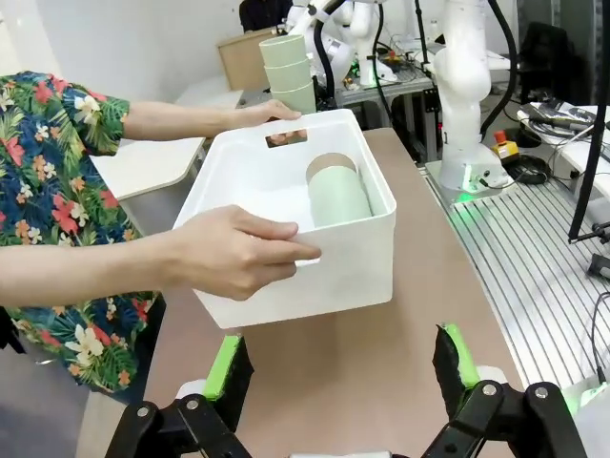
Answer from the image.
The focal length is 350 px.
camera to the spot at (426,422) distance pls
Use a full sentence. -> The camera sees the spot at (426,422) at a depth of 39.5 cm.
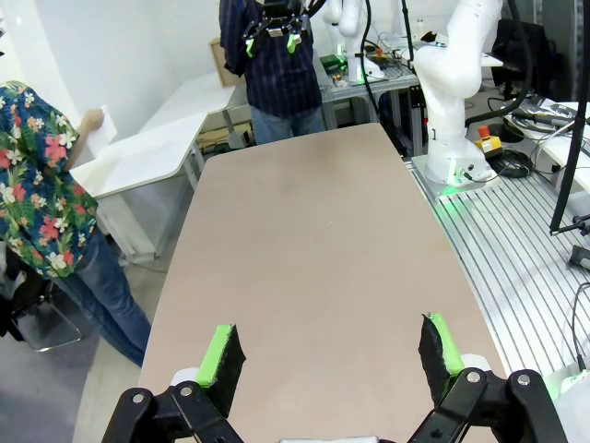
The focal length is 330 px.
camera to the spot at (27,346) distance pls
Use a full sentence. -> The camera sees the spot at (27,346) at a depth of 185.4 cm.
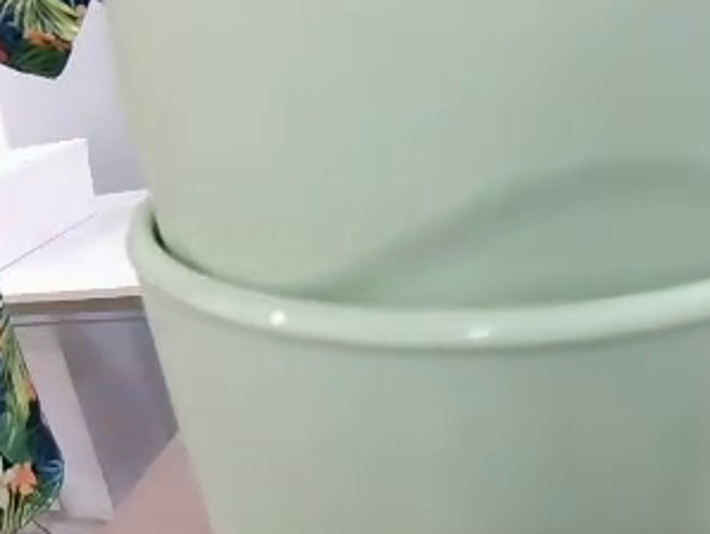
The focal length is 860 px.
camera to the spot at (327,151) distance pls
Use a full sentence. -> The camera sees the spot at (327,151) at a depth of 6.3 cm.
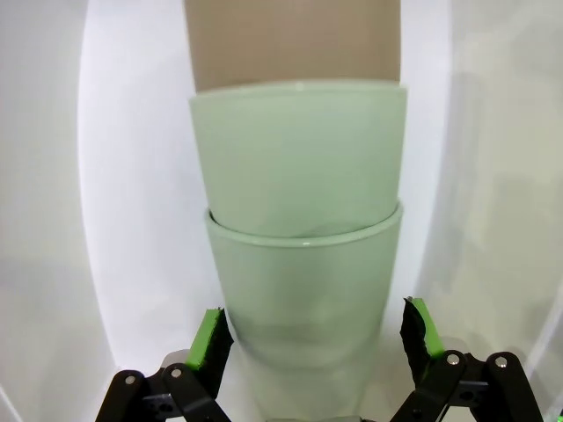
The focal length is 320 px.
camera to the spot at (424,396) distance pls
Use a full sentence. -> The camera sees the spot at (424,396) at a depth of 7.3 cm.
